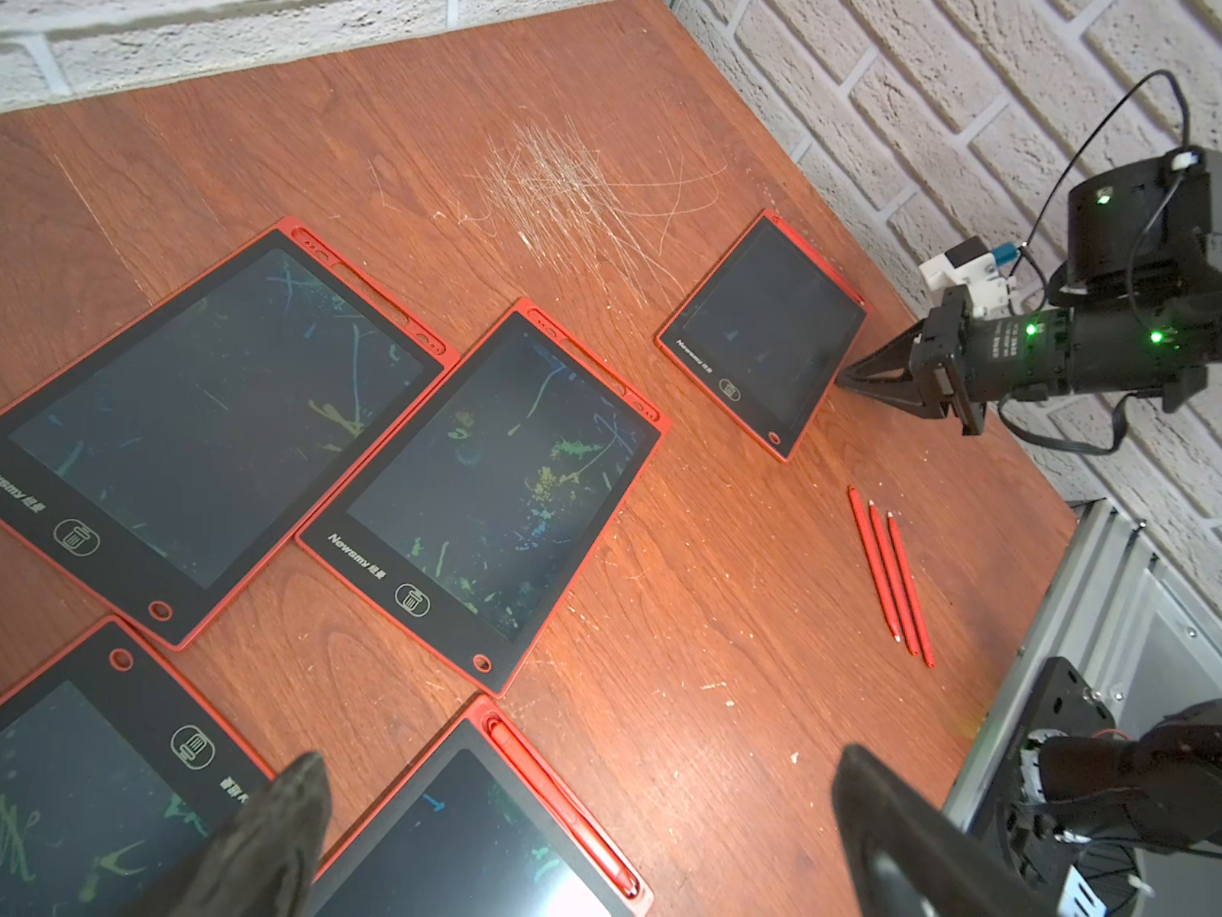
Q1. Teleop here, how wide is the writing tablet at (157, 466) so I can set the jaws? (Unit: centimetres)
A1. 14.3

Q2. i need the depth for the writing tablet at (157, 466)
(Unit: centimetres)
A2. 27.4

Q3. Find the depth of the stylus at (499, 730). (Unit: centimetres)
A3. 28.6

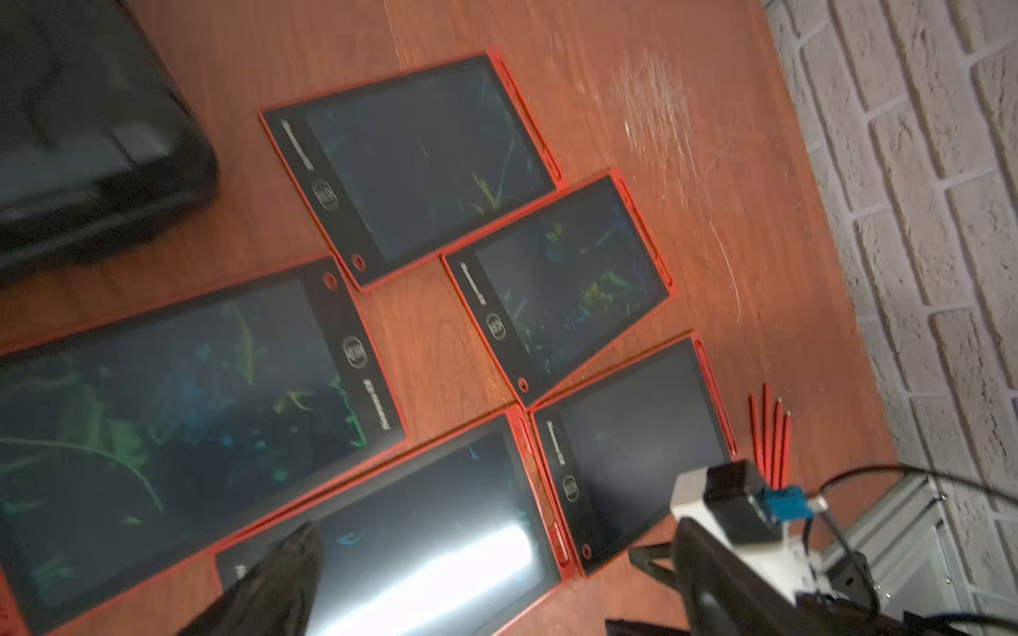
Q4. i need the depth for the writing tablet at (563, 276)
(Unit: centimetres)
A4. 33.6

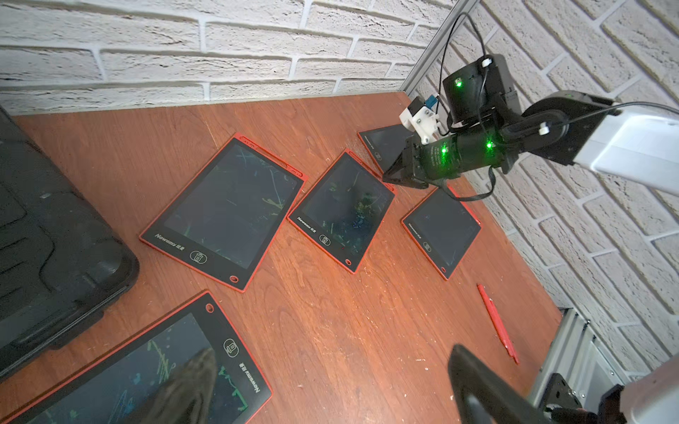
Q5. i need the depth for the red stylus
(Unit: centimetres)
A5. 46.4

